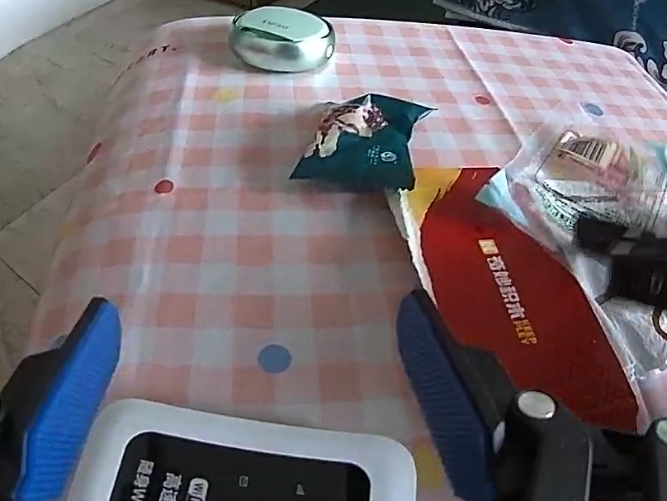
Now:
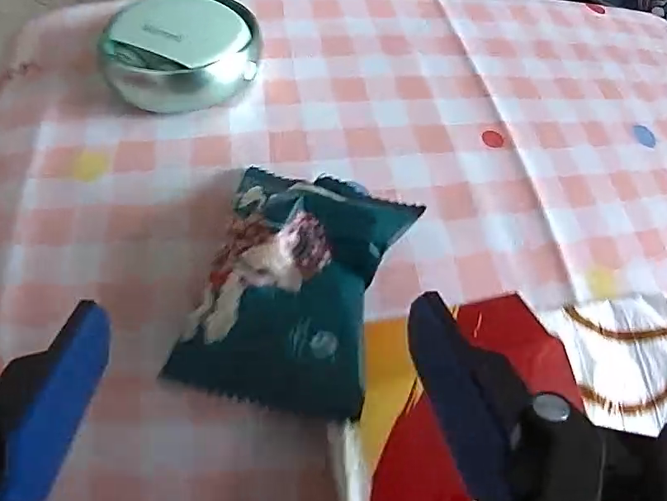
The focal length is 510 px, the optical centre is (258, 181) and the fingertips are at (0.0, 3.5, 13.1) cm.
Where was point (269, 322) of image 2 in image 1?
[355, 149]
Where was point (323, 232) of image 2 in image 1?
[381, 114]
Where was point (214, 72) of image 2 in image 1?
[307, 48]
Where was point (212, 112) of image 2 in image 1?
[304, 75]
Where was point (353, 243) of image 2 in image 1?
[399, 118]
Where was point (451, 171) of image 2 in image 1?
[455, 112]
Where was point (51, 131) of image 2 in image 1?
[195, 78]
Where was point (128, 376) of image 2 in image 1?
[262, 187]
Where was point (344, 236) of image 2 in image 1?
[393, 117]
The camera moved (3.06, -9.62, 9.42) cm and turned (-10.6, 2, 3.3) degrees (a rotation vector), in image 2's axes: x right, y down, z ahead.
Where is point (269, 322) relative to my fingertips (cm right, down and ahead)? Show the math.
In image 1: (355, 149)
Lens distortion: small
With the camera's turn undone = (355, 149) rotated by (10.6, -2, -3.3) degrees = (334, 47)
Parallax in y = 47 - 322 = -275 px
Pixels from centre = 47 - 181 = -134 px
Depth = (focal length * move down - pixels from centre * move ahead) / parallax = (510 * (-9.62) - (-134) * 9.42) / (-275) = (-4906.2 - (-1262.28)) / (-275) = -3643.92 / (-275) = 13.3 cm
Right of the camera = (x - centre x) * depth / focal length = (269 - 258) * 13.3 / 510 = 0.3 cm
Down from the camera = (y - centre y) * depth / focal length = (322 - 181) * 13.3 / 510 = 3.7 cm
Offset = (right, down, depth) - fingertips = (0.3, 3.7, 13.3) - (0.0, 3.5, 13.1) = (0.3, 0.2, 0.2) cm
Between the fingers? yes
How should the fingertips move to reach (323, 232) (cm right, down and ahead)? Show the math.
In image 1: (381, 114)
Lens distortion: small
With the camera's turn undone = (381, 114) rotated by (10.6, -2, -3.3) degrees = (360, 9)
Parallax in y = 9 - 232 = -223 px
Pixels from centre = 9 - 181 = -172 px
Depth = (focal length * move down - pixels from centre * move ahead) / parallax = (510 * (-9.62) - (-172) * 9.42) / (-223) = (-4906.2 - (-1620.24)) / (-223) = -3285.96 / (-223) = 14.7 cm
Right of the camera = (x - centre x) * depth / focal length = (323 - 258) * 14.7 / 510 = 1.9 cm
Down from the camera = (y - centre y) * depth / focal length = (232 - 181) * 14.7 / 510 = 1.5 cm
Offset = (right, down, depth) - fingertips = (1.9, 1.5, 14.7) - (0.0, 3.5, 13.1) = (1.9, -2.0, 1.6) cm
Between the fingers? no
